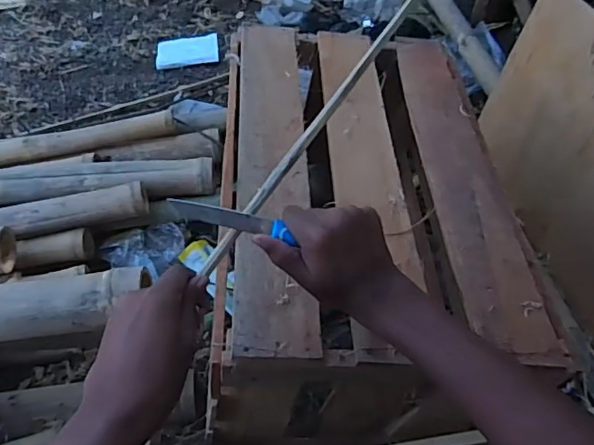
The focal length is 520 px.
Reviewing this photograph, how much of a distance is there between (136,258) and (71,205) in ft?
0.529

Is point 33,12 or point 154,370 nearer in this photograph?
point 154,370

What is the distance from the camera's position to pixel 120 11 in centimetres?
162.3

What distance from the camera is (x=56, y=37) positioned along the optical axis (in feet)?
5.136

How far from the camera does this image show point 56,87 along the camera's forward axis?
4.602 ft

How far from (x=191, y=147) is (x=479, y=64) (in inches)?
25.94

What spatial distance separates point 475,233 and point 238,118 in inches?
13.24

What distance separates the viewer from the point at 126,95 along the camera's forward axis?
54.17 inches

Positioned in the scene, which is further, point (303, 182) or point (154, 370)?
point (303, 182)

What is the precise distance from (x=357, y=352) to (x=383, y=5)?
1.220 metres

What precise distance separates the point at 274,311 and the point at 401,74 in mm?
474

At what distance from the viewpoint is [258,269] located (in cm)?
54.0

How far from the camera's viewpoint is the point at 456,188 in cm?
66.5

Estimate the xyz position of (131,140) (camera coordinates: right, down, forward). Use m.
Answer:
(-0.371, -0.184, 1.147)

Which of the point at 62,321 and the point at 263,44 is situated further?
the point at 263,44

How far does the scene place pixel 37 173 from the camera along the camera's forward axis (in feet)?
3.418

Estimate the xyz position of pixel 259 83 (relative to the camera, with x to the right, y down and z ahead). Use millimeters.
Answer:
(-54, -199, 741)

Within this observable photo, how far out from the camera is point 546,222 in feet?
3.090

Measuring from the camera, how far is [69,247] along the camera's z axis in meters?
0.983

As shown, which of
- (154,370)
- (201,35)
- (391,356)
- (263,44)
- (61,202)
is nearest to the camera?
(154,370)

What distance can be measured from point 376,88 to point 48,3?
1.398 metres

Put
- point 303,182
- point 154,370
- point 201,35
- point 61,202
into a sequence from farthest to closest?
point 201,35 > point 61,202 > point 303,182 > point 154,370

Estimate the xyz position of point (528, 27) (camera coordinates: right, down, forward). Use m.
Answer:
(0.417, -0.354, 0.972)
